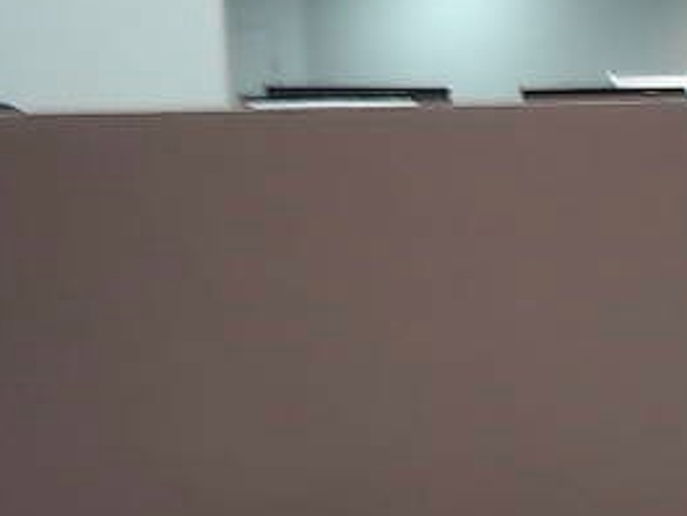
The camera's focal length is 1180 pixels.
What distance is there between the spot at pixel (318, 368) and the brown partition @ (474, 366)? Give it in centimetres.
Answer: 9.3
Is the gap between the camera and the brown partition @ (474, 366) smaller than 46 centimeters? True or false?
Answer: False.
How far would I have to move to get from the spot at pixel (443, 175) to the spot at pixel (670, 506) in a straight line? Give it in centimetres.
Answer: 25.1
